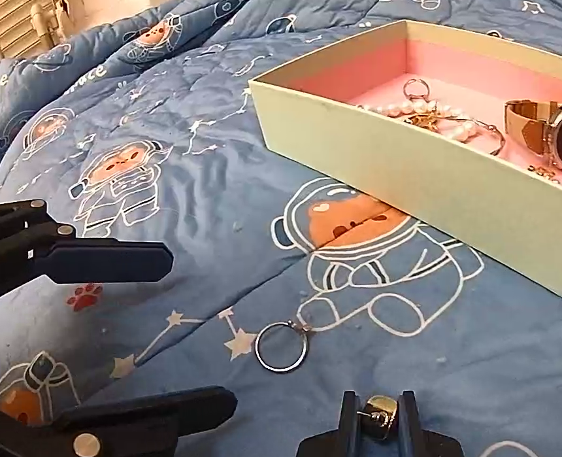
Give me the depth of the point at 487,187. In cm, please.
~13.3 cm
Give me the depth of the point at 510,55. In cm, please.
~22.4 cm
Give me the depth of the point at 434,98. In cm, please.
~26.4 cm
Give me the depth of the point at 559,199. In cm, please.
~10.9 cm
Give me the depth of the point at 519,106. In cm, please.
~21.3 cm
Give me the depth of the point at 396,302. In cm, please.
~14.4 cm
